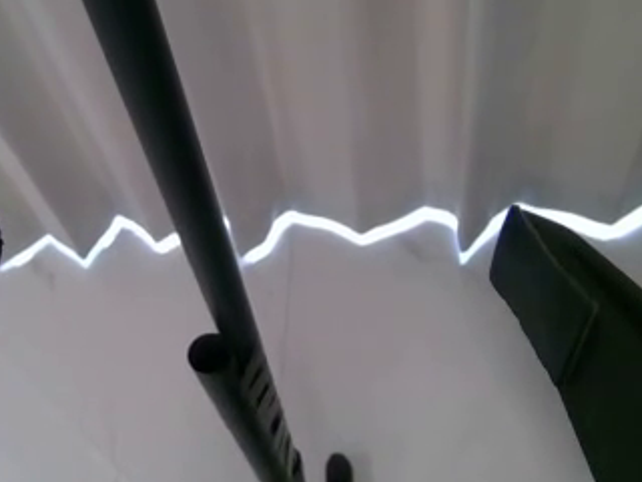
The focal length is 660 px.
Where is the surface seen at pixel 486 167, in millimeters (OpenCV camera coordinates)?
(264, -119, 1139)

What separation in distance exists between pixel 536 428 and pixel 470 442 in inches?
3.98

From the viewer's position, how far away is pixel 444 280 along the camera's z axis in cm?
122.6

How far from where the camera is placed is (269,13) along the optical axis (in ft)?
2.991

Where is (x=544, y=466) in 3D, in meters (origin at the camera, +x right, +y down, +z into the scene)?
(0.324, 0.336, 1.033)

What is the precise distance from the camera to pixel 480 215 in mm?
1221

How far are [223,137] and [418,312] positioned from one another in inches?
18.03

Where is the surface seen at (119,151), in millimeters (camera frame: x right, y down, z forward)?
(-359, -159, 1119)

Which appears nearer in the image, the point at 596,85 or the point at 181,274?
the point at 596,85

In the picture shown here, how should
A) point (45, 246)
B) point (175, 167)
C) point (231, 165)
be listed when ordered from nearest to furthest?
1. point (175, 167)
2. point (231, 165)
3. point (45, 246)

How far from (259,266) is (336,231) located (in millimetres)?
161

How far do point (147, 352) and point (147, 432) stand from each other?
0.154m

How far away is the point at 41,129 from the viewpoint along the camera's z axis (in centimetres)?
106.5

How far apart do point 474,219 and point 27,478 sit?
90.8 cm

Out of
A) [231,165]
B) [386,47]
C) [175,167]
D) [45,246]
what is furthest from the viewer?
[45,246]

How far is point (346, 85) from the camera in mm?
1015

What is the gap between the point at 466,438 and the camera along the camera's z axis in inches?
41.79

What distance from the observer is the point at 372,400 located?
3.629ft

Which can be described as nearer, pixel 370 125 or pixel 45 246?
pixel 370 125

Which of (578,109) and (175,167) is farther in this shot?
(578,109)

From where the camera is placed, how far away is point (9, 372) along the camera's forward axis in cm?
116.4

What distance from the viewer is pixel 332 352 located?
3.807ft

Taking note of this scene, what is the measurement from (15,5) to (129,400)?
683 mm
